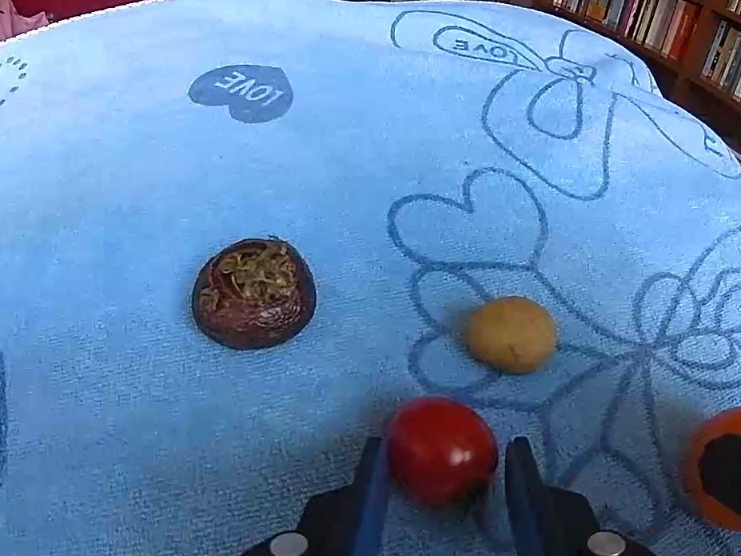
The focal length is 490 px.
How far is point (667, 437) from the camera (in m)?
0.153
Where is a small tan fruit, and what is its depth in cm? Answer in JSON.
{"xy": [512, 335], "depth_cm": 15.0}
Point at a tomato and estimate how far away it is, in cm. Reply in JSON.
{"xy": [441, 450], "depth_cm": 11.4}
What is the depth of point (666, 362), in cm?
17.6
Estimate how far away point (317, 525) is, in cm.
8.7
